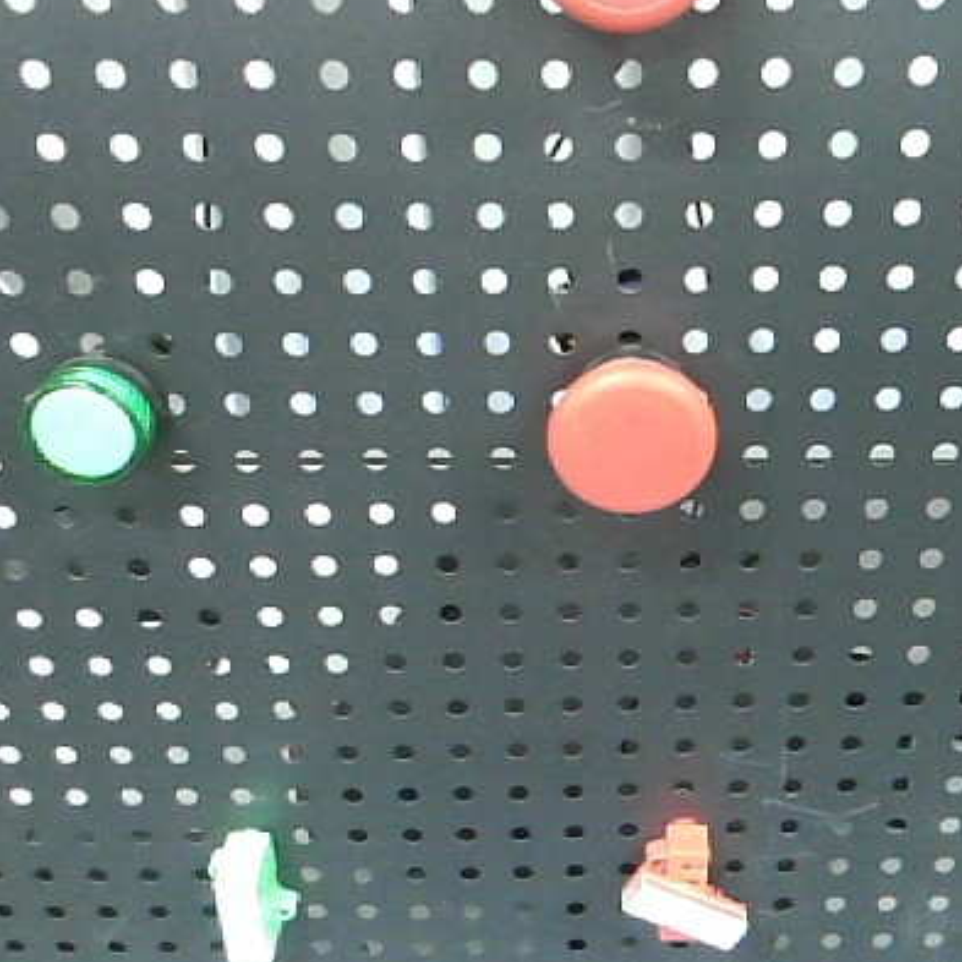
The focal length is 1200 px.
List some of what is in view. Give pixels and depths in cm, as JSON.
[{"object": "black perforated pegboard panel", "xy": [872, 463], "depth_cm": 30.0}]
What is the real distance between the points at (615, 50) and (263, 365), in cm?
11.1
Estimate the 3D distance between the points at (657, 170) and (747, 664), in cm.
13.9
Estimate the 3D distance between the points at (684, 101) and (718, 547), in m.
0.115
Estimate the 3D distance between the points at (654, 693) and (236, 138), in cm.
18.0
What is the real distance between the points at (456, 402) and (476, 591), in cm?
5.5
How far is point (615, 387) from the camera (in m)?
0.268
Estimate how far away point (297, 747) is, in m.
0.339
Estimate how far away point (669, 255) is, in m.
0.277
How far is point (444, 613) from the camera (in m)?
0.319
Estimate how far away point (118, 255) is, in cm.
27.6
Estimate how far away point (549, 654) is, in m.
0.327
